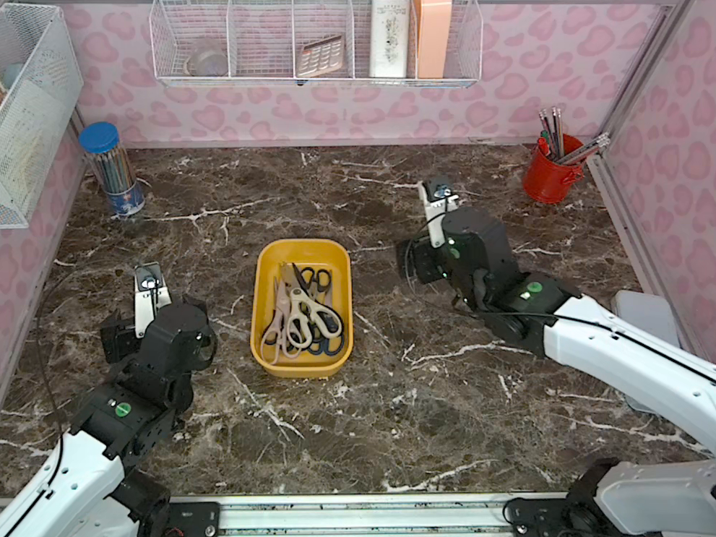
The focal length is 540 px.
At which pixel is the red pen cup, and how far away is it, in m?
(554, 178), 1.085 m
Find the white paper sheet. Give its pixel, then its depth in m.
(16, 159), 0.839 m
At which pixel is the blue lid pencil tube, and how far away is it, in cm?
(126, 195), 108.1 cm
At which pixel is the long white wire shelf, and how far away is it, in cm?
(258, 27), 102.1 cm
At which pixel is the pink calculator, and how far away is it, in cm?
(321, 56), 96.0 cm
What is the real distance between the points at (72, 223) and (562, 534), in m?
0.99
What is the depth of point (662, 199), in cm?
108.8
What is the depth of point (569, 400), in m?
0.87
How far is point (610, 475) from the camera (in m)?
0.65
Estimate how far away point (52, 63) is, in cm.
96.4
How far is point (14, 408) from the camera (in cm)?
86.9
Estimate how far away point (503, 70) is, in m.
1.13
